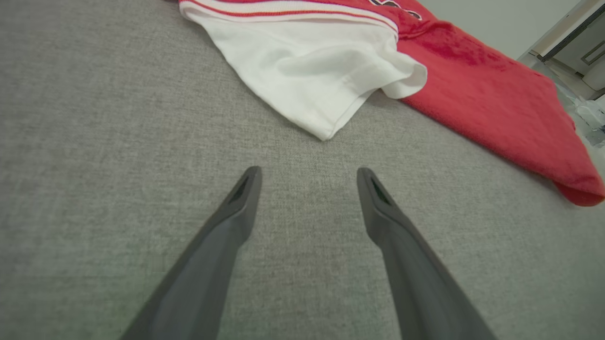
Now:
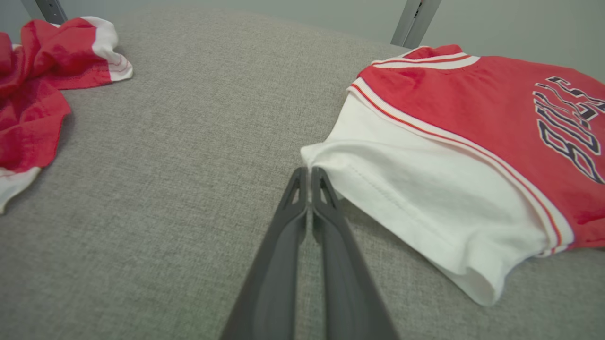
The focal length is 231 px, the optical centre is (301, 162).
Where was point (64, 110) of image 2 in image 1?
out of view
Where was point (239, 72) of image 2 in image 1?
out of view
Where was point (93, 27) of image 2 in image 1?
out of view
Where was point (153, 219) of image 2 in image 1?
out of view
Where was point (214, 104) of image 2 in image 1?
out of view
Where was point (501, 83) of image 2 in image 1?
out of view
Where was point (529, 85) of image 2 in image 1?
out of view
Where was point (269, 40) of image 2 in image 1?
out of view
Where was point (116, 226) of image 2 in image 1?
out of view
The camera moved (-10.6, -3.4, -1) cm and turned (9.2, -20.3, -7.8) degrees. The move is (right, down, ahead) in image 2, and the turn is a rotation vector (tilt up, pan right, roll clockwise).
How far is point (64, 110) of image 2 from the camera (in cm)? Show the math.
Same point in image 1: out of view, so can't triangulate
Depth ≈ 14.0 cm
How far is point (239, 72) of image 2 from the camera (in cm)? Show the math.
Same point in image 1: out of view, so can't triangulate
Depth ≈ 19.7 cm
